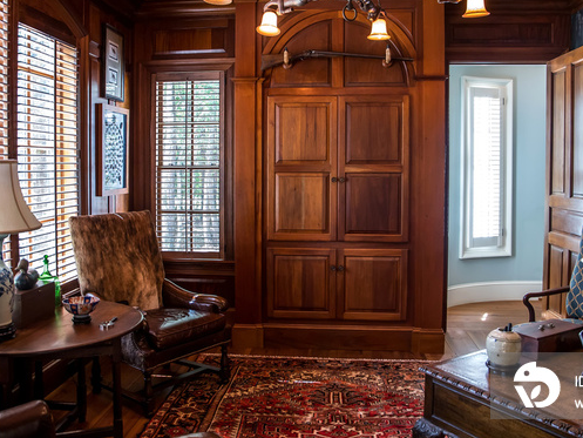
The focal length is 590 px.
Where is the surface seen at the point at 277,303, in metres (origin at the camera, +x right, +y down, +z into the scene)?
(-0.11, 0.67, 4.65)

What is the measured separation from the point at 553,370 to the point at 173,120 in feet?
12.1

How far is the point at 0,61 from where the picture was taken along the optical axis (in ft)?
10.2

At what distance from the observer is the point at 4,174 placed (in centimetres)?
253

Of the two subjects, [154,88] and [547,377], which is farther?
[154,88]

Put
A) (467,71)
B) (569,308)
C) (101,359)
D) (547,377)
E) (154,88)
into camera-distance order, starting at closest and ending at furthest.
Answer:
(547,377) < (569,308) < (101,359) < (154,88) < (467,71)

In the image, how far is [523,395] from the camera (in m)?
1.96

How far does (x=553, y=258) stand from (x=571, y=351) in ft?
8.31

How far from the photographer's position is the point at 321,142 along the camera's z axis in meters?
4.50

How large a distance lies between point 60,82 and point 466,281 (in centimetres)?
447

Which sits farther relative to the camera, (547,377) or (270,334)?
(270,334)

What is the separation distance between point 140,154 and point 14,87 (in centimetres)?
174

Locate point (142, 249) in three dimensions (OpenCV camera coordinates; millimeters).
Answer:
(-1020, 209, 4042)

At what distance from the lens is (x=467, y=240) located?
6.26m

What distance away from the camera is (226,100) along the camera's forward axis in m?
4.86

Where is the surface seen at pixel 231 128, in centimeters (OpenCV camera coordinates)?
(-50, -75, 487)

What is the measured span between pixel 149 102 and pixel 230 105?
0.69 m

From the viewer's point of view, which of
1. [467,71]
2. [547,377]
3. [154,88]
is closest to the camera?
[547,377]

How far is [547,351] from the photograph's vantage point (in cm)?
223

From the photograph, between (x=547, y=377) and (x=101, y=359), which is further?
(x=101, y=359)

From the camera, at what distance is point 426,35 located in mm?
4352

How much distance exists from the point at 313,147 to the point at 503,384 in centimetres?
276

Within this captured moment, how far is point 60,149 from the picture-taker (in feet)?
12.5
